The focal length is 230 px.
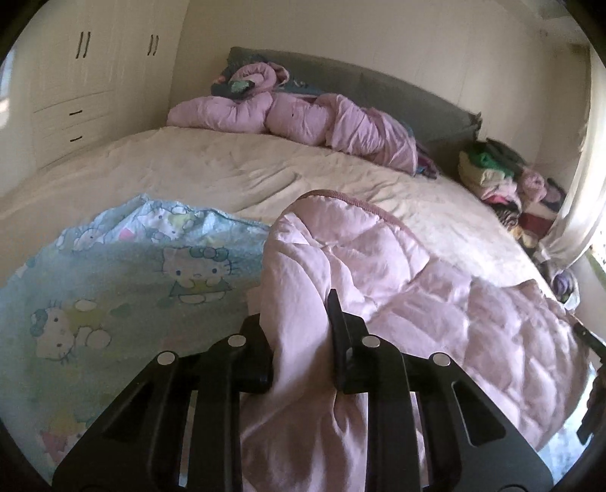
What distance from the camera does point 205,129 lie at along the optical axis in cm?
102.5

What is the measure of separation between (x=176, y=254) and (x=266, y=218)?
182 mm

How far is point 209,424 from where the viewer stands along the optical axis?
4.1 centimetres

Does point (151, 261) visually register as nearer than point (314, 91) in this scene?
Yes

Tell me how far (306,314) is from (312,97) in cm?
134.2

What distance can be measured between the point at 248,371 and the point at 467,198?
1465 mm

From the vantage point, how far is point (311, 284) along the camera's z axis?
10.9 cm

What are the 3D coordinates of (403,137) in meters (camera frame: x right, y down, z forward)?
(0.489, -0.501, 0.973)

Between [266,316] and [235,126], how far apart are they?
3.839ft

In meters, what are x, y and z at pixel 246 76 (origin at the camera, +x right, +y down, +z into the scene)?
(-0.324, -0.952, 1.076)

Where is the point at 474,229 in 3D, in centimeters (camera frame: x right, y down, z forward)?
(64.1, -4.3, 70.1)

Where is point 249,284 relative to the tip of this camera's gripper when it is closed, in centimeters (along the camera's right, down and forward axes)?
(-6.4, 1.9, 14.6)

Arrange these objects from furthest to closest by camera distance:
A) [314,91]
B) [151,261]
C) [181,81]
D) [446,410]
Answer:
[181,81] → [314,91] → [151,261] → [446,410]

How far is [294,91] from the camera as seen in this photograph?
1.17 meters

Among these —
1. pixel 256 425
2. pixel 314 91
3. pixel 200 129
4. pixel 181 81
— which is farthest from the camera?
pixel 181 81

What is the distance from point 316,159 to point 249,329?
868mm

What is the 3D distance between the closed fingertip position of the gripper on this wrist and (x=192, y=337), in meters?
0.14

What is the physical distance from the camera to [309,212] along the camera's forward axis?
0.554 feet

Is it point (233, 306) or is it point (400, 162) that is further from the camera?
point (400, 162)

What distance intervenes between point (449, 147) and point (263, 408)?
6.632 feet

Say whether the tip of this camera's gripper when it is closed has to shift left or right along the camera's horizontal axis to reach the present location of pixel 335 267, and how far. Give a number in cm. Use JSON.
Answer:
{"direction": "right", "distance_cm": 2.3}

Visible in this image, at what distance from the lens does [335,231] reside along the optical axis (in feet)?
0.57

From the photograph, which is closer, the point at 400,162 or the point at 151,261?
the point at 151,261

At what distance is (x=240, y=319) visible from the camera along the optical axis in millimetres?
234

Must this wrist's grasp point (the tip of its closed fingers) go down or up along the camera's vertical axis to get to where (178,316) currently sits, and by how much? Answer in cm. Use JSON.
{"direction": "down", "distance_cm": 4.7}

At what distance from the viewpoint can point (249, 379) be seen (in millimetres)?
65

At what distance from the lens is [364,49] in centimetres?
140.9
